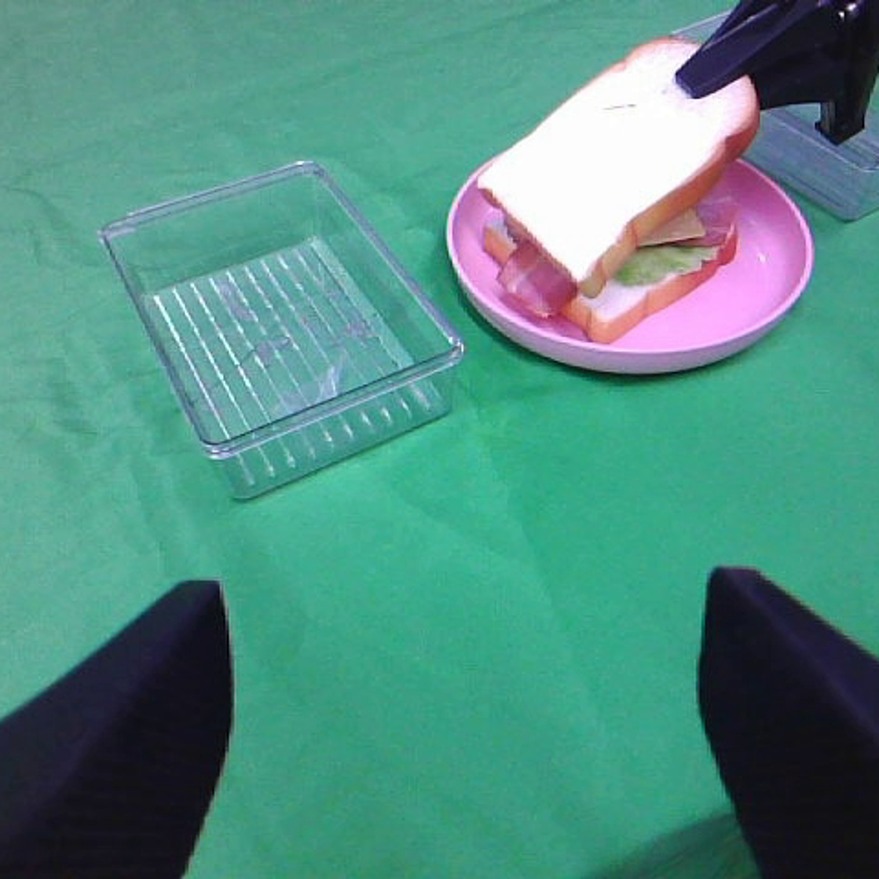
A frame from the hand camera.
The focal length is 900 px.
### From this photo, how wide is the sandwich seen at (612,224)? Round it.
~16 cm

